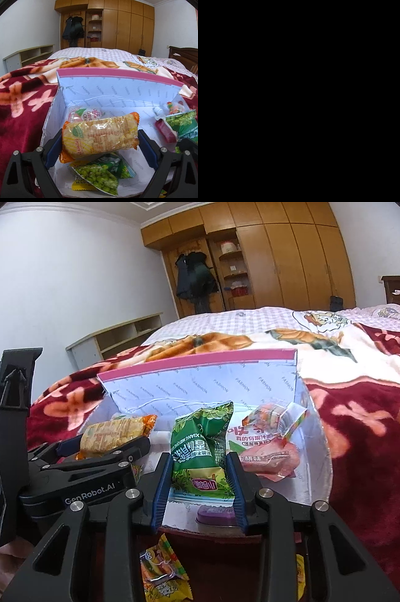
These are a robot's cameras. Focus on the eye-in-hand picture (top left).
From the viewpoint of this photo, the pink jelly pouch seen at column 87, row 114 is 6 inches away.
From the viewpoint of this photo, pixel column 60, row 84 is 6 inches away.
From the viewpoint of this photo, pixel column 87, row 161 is 4 inches away.
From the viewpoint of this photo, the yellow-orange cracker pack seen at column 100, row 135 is 4 inches away.
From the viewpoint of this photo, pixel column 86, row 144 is 3 inches away.
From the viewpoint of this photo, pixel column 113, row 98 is 7 inches away.
